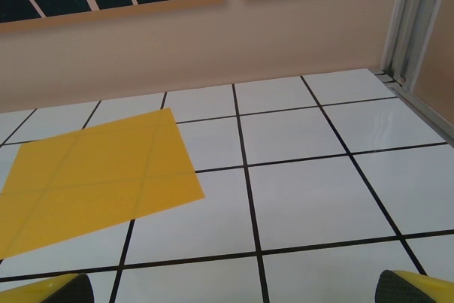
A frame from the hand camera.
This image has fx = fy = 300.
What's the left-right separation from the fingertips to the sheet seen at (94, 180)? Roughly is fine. 0.14 meters left
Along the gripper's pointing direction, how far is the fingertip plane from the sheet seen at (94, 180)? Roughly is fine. 0.20 meters
